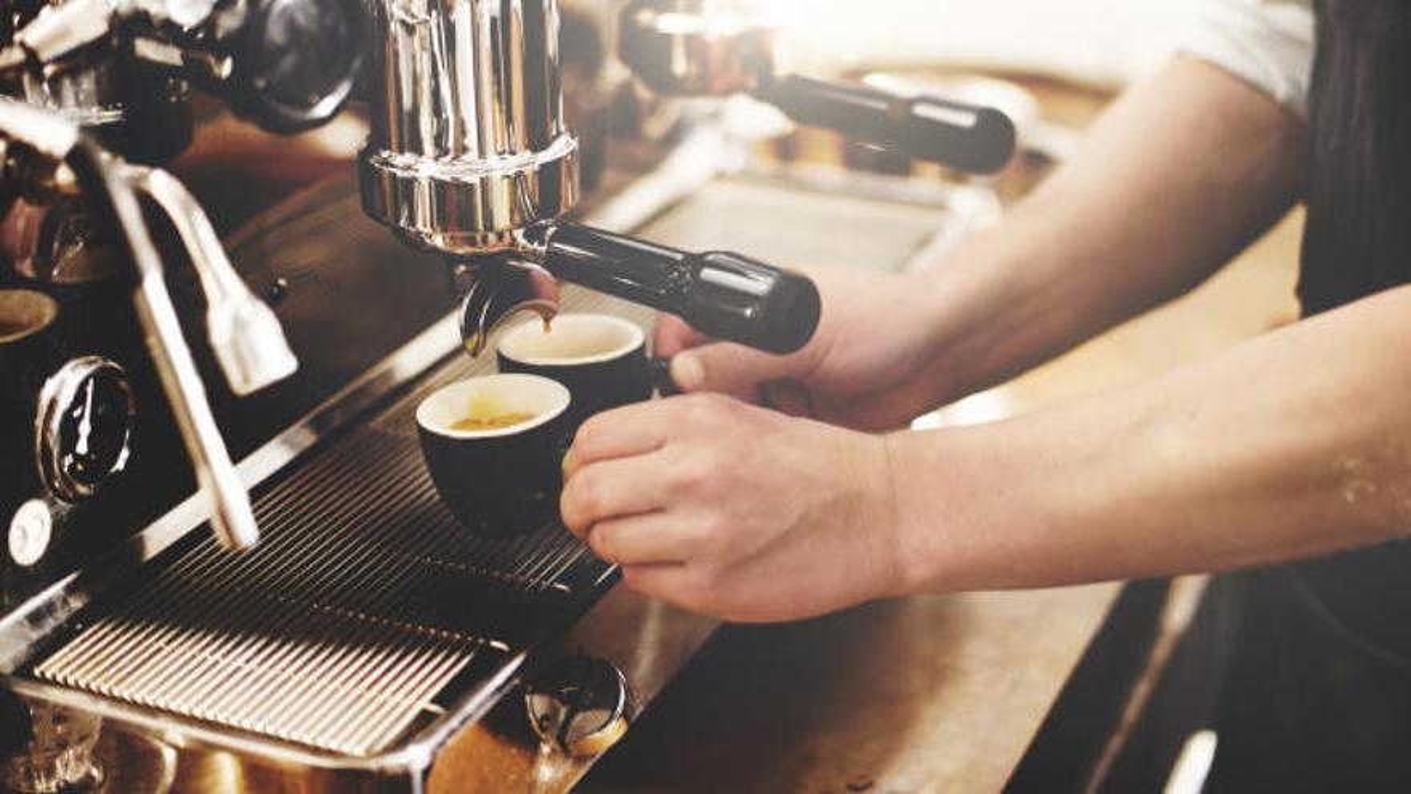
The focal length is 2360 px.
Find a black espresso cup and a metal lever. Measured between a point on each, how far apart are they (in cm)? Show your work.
Black espresso cup: at (586, 360), depth ≈ 108.7 cm
Metal lever: at (172, 356), depth ≈ 83.3 cm
Difference in the image plane ≈ 13.3 cm
Depth difference = 108.7 - 83.3 = 25.4 cm
Straight-line distance = sqrt(difference in the image plane^2 + depth difference^2) = sqrt(13.3^2 + 25.4^2) = 28.7 cm
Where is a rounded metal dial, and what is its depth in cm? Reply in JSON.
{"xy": [84, 427], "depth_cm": 96.5}
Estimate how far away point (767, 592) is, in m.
0.979
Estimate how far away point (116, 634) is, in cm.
95.1
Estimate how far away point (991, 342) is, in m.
1.240
